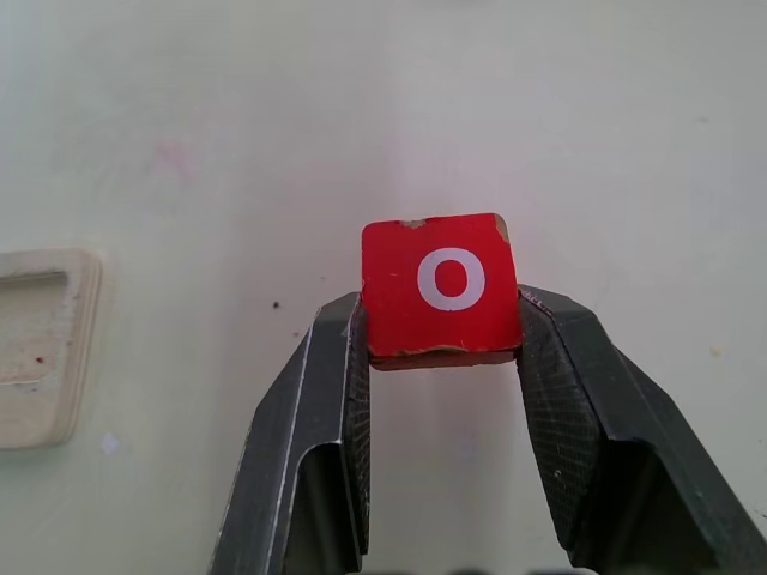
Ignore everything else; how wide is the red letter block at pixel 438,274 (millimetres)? I'd estimate 31 millimetres.
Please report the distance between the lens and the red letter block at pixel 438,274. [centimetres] It's about 10.0 centimetres away.
